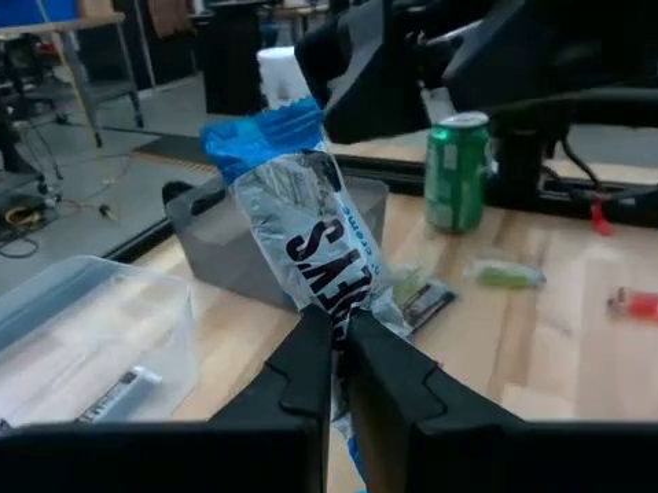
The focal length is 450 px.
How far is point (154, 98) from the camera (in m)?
4.913
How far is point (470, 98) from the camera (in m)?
0.123
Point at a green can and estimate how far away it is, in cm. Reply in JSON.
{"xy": [456, 170], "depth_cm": 45.8}
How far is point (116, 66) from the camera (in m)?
4.258
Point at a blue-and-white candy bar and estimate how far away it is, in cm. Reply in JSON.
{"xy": [301, 219], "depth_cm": 10.2}
